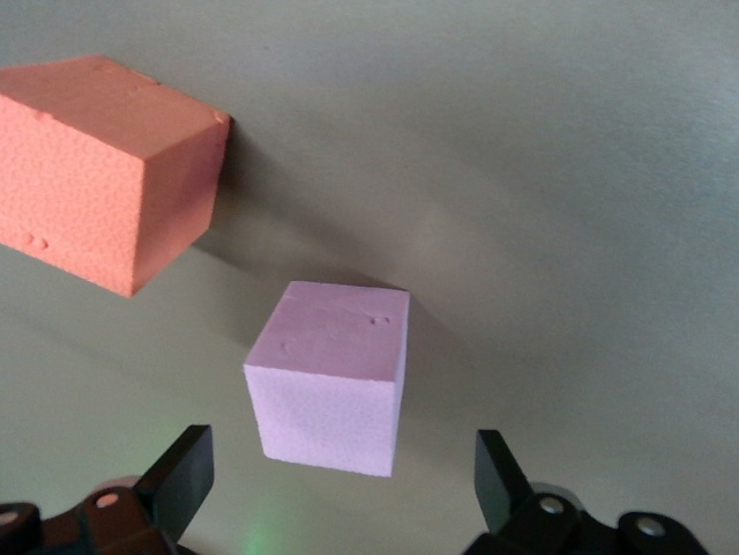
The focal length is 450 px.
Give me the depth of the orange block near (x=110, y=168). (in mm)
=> 139
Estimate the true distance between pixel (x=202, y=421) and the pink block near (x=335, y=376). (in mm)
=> 178
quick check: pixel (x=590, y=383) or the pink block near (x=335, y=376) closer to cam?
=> pink block near (x=335, y=376)
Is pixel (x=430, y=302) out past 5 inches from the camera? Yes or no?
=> yes
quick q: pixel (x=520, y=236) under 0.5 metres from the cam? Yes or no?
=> yes
